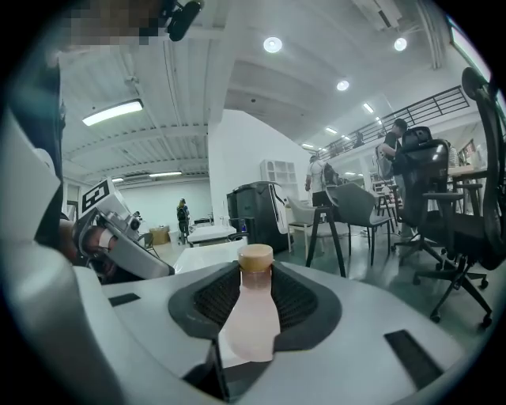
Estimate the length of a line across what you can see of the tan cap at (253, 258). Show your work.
True size ≈ 3.1 cm
Edges: (238, 258), (273, 258)
Size in pixels = 273 - 238 = 35 px
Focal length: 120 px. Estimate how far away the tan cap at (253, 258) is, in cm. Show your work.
Depth = focal length × true size / size in pixels = 120 × 3.1 / 35 = 10.6 cm
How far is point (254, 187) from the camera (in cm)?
163.7
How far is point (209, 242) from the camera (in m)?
1.129
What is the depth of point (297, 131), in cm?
663.8
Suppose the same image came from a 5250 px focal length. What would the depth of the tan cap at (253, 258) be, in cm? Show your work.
Depth = focal length × true size / size in pixels = 5250 × 3.1 / 35 = 465.0 cm
